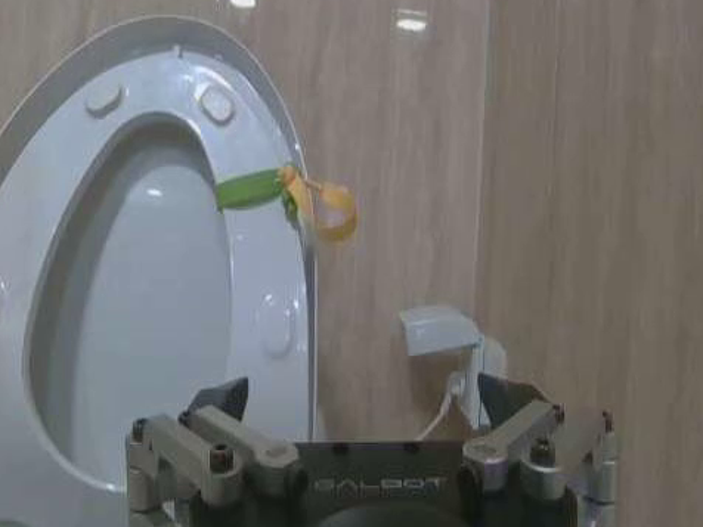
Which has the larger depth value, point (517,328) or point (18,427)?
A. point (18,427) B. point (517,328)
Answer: B
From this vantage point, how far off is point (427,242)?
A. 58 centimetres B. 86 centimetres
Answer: B
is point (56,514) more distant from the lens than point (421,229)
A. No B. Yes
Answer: A
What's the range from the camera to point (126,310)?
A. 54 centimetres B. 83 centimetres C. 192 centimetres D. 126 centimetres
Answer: A
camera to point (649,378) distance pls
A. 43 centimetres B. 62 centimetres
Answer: A
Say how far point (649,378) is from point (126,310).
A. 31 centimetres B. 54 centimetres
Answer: B
